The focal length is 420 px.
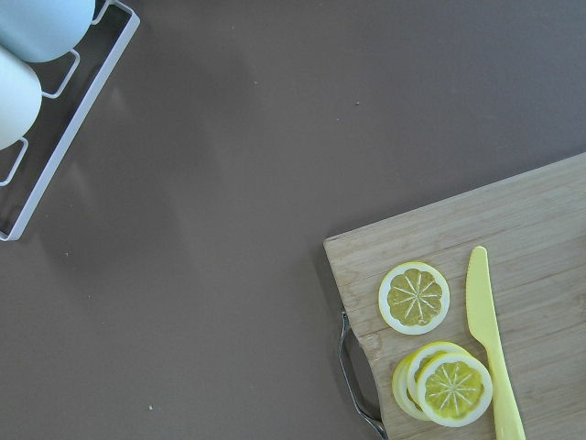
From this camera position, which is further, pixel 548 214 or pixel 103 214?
pixel 103 214

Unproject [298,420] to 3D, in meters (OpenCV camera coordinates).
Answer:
(0.005, 0.172, 0.368)

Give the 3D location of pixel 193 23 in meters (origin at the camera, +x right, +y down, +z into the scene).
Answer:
(-0.089, -0.177, 0.379)

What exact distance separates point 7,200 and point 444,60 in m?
0.406

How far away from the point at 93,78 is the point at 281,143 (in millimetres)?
177

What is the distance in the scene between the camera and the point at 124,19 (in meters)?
0.377

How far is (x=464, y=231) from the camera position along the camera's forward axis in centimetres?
35.3

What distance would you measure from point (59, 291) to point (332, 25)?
0.338 meters

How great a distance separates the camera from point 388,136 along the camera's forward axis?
0.373 m

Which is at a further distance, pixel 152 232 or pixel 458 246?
pixel 152 232

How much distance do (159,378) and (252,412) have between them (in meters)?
0.086

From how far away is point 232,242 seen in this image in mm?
375

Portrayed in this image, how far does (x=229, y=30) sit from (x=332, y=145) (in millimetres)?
138

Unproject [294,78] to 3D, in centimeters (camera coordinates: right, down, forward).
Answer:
(0.1, -12.7, 37.6)

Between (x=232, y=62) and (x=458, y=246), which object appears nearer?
(x=458, y=246)

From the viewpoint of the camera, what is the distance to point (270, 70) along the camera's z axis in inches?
14.82

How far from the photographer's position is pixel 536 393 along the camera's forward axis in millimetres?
346

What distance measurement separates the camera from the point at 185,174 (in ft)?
1.237

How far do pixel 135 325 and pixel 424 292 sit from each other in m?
0.251

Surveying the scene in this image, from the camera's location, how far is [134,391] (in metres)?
0.373

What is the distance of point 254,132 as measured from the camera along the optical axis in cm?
37.6
